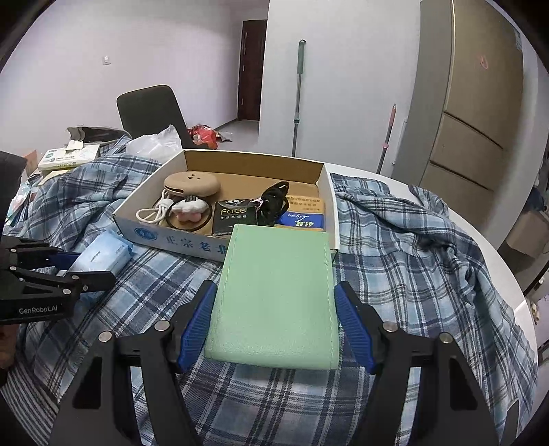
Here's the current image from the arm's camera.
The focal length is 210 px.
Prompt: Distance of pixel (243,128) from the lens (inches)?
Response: About 131.3 inches.

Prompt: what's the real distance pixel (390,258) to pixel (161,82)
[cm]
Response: Looks like 248.0 centimeters.

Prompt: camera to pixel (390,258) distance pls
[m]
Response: The camera is 0.216 meters from pixel (390,258).

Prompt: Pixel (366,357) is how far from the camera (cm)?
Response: I'd say 6.4 centimeters.

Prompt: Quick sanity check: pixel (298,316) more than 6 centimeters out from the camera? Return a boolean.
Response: True

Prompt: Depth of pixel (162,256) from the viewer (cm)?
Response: Approximately 20.1 centimeters.

